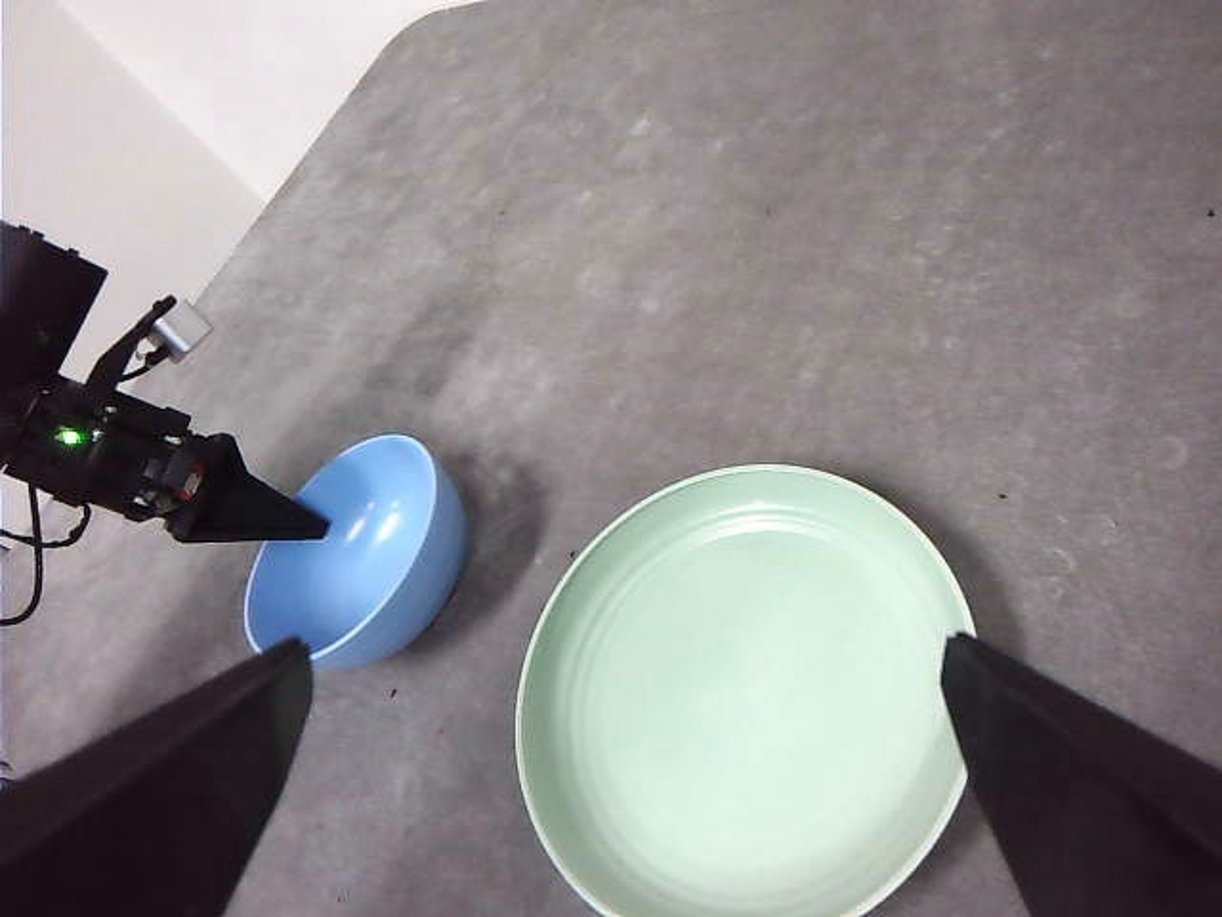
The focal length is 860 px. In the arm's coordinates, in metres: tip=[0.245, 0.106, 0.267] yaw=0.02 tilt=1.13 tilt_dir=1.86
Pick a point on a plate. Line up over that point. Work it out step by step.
Plate: at (745, 688)
Spot straight below the gripper: below the picture
Error right in the picture ≈ -0.067 m
Error up in the picture ≈ 0.101 m
Picture right, in the arm's axes = (cos(yaw), sin(yaw)) = (cos(0.02), sin(0.02)) = (1.000, 0.020)
Picture up, in the arm's axes = (-sin(yaw), cos(yaw)) = (-0.020, 1.000)
Move = error right · picture right + error up · picture up = -0.067 · (1.000, 0.020) + 0.101 · (-0.020, 1.000) = (-0.069, 0.100) m
New position = tip + move = (0.245, 0.106) + (-0.069, 0.100) = (0.176, 0.206) m
Length of the move = √((-0.069)² + 0.100²) = 0.121 m
Already lined up (within 0.02 m)? 0.121 ≥ 0.02, so no
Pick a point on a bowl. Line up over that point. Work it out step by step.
Bowl: at (363, 553)
Spot straight below the gripper: below the picture
Error right in the picture ≈ -0.286 m
Error up in the picture ≈ 0.221 m
Picture right, in the arm's axes = (cos(yaw), sin(yaw)) = (cos(0.02), sin(0.02)) = (1.000, 0.020)
Picture up, in the arm's axes = (-sin(yaw), cos(yaw)) = (-0.020, 1.000)
Move = error right · picture right + error up · picture up = -0.286 · (1.000, 0.020) + 0.221 · (-0.020, 1.000) = (-0.290, 0.215) m
New position = tip + move = (0.245, 0.106) + (-0.290, 0.215) = (-0.045, 0.321) m
Length of the move = √((-0.290)² + 0.215²) = 0.361 m
Already lined up (within 0.02 m)? 0.361 ≥ 0.02, so no
